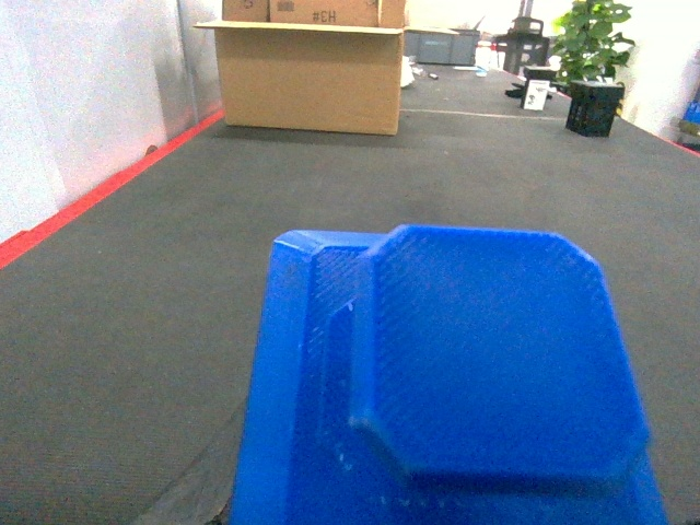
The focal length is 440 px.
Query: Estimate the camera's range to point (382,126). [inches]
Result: 46.0 inches.
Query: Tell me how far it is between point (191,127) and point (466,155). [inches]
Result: 28.9 inches.
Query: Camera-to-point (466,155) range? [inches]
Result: 41.5 inches.
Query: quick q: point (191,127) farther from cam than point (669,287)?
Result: Yes.
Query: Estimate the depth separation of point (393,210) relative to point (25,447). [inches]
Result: 16.4 inches.
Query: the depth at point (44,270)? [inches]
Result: 21.3 inches.
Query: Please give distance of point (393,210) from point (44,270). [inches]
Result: 19.7 inches.
